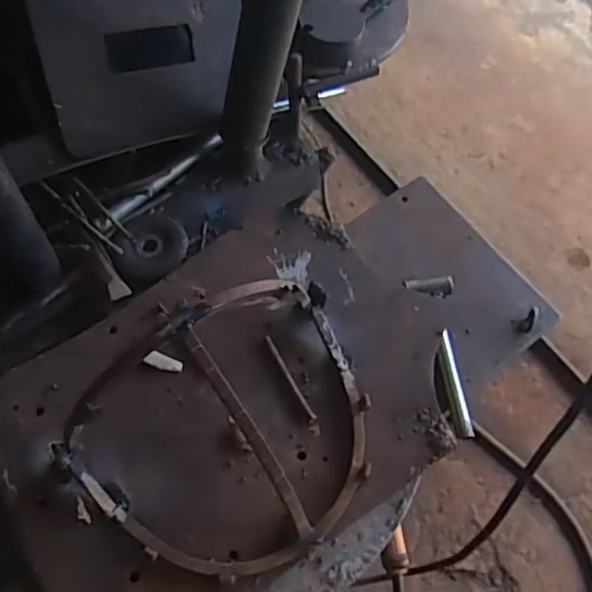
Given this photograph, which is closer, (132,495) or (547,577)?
(132,495)

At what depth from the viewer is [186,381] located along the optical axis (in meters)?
0.57

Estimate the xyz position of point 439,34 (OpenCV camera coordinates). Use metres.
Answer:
(0.475, -0.865, 2.118)

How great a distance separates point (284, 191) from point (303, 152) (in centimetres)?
5.2

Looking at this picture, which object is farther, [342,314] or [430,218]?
[430,218]

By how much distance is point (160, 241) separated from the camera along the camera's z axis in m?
0.65

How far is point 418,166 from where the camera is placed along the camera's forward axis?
5.933 feet

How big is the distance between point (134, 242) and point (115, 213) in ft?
0.12

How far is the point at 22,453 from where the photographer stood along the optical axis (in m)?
0.53

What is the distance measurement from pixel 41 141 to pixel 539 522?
48.61 inches

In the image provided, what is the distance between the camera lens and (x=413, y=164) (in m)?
1.81

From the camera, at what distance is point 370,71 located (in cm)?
71.8

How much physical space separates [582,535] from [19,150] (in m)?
1.31

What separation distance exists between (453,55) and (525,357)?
1100 millimetres

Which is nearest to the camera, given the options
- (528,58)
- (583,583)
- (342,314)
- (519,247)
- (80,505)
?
(80,505)

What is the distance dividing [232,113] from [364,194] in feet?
3.55

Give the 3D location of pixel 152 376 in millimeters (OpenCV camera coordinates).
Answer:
(-130, 72, 566)

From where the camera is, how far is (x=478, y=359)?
0.95 metres

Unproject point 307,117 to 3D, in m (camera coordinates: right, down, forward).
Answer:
(0.033, -0.520, 1.854)

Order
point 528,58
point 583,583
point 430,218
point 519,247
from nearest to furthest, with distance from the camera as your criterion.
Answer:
point 430,218 < point 583,583 < point 519,247 < point 528,58

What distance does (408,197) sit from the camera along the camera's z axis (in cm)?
103.9

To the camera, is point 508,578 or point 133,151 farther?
point 508,578

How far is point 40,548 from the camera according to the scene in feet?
1.62
